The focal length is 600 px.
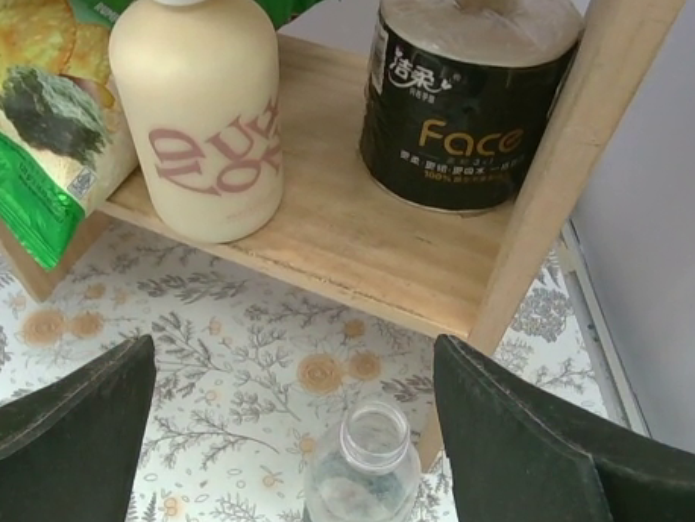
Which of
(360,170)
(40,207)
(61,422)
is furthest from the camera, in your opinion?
(360,170)

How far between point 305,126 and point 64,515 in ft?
1.099

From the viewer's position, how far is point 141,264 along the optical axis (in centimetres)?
58.4

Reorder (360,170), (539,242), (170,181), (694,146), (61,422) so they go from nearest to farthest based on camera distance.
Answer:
1. (61,422)
2. (539,242)
3. (170,181)
4. (360,170)
5. (694,146)

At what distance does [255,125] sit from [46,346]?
0.365 m

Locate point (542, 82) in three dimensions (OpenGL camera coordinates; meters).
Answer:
(0.092, 0.085, -0.292)

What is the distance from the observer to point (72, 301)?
0.553 metres

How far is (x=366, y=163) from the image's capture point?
0.369 meters

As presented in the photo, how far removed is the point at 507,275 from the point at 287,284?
1.122 ft

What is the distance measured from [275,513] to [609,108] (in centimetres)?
38.2

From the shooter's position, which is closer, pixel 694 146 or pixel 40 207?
pixel 40 207

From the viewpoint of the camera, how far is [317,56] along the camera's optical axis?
1.461 ft

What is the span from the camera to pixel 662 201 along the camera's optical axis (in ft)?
1.755

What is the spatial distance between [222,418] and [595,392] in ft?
1.064

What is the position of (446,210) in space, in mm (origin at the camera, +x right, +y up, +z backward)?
(58, 30, -355)

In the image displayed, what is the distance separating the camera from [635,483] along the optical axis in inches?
2.46

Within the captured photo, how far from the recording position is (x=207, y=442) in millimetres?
482

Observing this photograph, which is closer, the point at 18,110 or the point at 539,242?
the point at 539,242

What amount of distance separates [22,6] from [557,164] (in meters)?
0.298

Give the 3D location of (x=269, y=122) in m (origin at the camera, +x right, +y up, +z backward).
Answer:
(-0.038, 0.068, -0.290)

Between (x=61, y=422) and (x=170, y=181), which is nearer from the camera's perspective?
(x=61, y=422)

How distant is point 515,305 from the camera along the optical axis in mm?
277

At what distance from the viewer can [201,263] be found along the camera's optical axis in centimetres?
58.9
